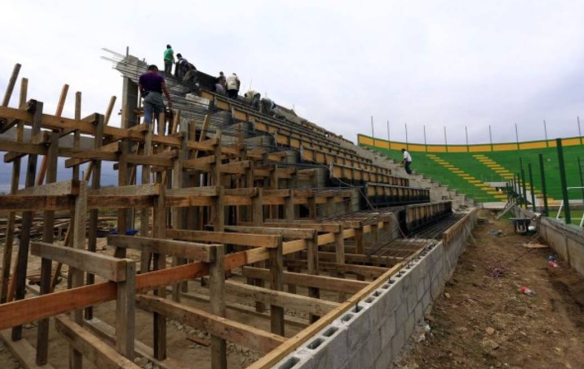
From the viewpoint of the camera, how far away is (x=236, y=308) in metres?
4.51

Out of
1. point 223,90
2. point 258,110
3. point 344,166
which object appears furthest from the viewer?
point 258,110

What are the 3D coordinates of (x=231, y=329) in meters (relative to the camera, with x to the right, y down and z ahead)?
(-0.48, 1.14, 2.39)

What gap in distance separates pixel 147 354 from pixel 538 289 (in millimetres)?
6572

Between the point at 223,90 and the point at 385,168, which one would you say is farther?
the point at 385,168

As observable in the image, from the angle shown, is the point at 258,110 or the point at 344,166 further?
the point at 258,110

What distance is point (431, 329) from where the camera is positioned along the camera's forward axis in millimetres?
3980

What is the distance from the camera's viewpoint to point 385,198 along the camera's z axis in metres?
9.41

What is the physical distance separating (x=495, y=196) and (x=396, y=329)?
24.6 m

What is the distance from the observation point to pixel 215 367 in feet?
8.65

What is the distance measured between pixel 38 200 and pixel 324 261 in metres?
3.92

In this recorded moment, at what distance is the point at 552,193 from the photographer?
20.9 meters

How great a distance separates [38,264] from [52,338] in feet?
16.6

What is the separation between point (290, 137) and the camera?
10182mm

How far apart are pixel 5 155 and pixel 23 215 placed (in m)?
1.64

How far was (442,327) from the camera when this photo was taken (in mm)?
4086

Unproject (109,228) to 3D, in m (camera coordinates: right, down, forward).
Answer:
(-8.35, 2.00, 13.99)

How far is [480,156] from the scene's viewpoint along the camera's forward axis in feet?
111

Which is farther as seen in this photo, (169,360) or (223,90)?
(223,90)

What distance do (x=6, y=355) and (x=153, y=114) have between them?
5869mm

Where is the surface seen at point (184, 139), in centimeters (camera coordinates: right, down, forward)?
(-197, -82, 561)

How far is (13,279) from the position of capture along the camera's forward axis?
3887mm

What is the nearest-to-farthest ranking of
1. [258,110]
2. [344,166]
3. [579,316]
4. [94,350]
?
[94,350], [579,316], [344,166], [258,110]
